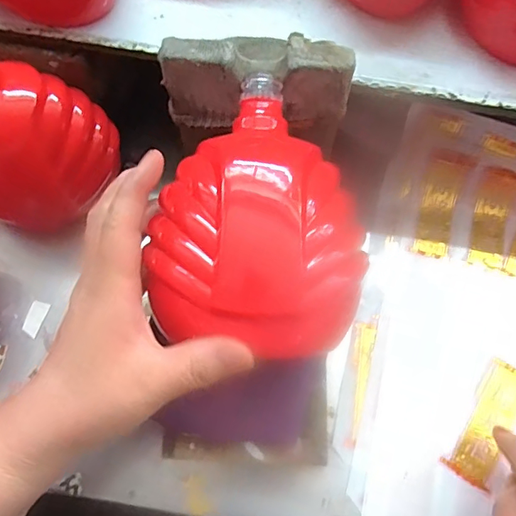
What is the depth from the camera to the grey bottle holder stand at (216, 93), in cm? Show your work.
Opposite edges: (162, 82), (351, 87)
Real size across the view ≈ 12.7 cm
Size in the image = √((351 − 162)² + (87 − 82)²) = 189 px
Focal length ≈ 470 px
Distance from the camera = focal length × real size / size in the image = 470 × 12.7 / 189 = 31.6 cm
